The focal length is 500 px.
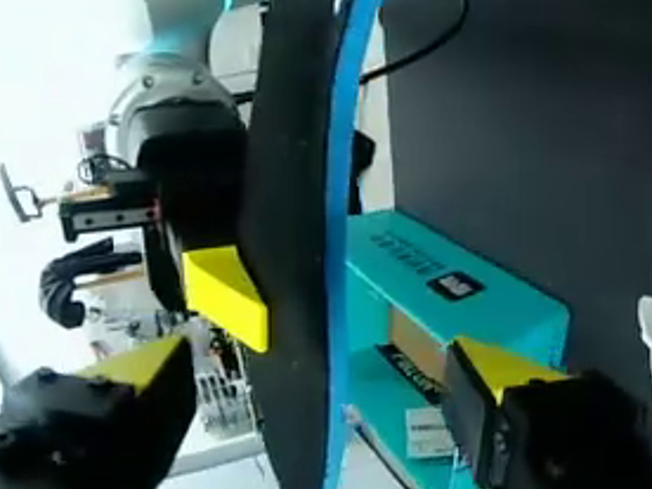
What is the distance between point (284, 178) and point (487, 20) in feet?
1.654

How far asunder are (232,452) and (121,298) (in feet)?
4.853

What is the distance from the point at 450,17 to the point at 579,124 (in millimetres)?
239

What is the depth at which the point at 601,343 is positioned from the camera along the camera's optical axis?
487 millimetres

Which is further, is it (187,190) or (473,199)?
(473,199)

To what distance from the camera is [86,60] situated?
2.596 meters

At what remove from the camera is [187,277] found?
0.179 meters

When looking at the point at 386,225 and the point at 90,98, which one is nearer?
the point at 386,225

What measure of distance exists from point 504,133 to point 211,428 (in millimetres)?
3780

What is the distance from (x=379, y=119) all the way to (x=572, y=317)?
188.8 cm

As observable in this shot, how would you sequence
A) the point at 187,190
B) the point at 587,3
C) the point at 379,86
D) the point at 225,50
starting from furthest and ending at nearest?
1. the point at 225,50
2. the point at 379,86
3. the point at 587,3
4. the point at 187,190

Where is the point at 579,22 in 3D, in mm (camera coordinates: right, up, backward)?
(252, 207, -405)

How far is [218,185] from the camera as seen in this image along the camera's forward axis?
228 mm

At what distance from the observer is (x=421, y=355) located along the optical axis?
0.862 meters

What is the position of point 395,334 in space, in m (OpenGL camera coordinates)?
(0.132, -0.173, -0.937)

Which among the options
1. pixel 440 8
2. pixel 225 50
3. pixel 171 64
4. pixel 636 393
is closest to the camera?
pixel 171 64

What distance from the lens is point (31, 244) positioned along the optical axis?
9.523 feet

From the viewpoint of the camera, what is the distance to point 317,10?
0.333 feet

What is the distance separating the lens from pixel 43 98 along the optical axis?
8.451ft

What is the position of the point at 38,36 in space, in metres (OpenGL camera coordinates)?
(-1.719, 1.177, -2.413)

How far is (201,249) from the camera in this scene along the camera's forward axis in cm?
18.2

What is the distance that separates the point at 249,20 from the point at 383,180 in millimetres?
1530
